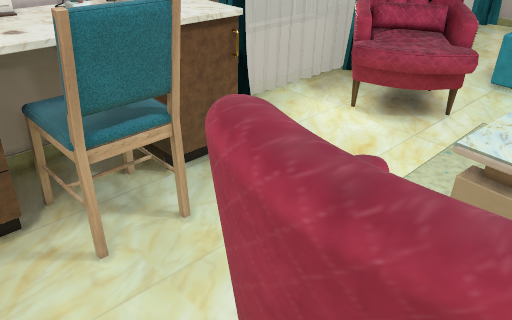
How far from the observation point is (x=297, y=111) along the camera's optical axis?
3.024 metres

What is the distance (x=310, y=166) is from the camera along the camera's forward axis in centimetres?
47.8

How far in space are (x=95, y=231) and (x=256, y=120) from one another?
1.274 meters

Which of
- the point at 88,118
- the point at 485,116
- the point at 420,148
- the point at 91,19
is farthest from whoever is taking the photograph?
the point at 485,116

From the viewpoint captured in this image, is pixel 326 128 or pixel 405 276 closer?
pixel 405 276

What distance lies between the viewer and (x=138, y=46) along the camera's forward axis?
4.907ft

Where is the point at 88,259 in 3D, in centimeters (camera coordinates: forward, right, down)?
(171.0, -63.7, 37.9)

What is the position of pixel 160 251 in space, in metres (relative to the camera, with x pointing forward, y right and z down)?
(1.760, -0.374, 0.358)

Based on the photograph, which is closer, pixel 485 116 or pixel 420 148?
pixel 420 148

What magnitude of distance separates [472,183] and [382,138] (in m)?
1.018

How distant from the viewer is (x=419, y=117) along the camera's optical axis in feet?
9.806

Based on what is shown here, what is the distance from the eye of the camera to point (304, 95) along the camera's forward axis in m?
3.289

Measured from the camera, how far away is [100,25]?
1.367 meters

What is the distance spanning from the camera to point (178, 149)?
1818 millimetres

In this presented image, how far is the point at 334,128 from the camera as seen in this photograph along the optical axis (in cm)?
280.2

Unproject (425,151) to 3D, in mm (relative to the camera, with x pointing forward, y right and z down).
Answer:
(2562, 966, -48)

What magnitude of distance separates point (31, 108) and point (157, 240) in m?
0.714

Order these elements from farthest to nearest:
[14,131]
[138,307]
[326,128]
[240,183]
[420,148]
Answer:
1. [326,128]
2. [420,148]
3. [14,131]
4. [138,307]
5. [240,183]

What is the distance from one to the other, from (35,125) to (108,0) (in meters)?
0.763

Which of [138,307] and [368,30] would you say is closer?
[138,307]

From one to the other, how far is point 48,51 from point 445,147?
2194 millimetres

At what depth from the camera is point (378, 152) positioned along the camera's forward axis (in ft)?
8.321

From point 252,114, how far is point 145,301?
114.9 centimetres
